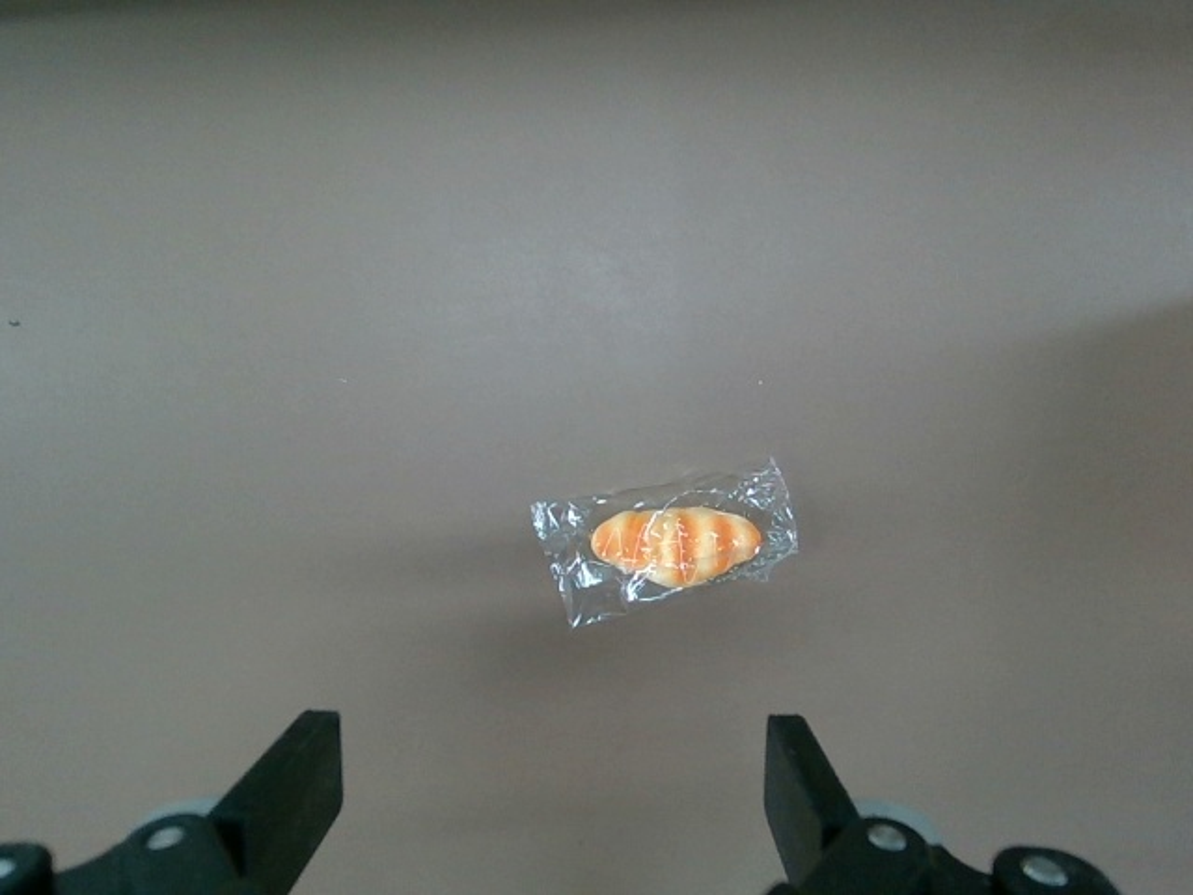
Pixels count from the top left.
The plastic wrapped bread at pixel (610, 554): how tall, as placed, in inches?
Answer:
1.2
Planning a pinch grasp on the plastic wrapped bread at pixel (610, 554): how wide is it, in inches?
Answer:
3.3
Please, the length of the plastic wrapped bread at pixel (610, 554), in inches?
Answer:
7.9
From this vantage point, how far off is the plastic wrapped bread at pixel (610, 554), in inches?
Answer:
23.0
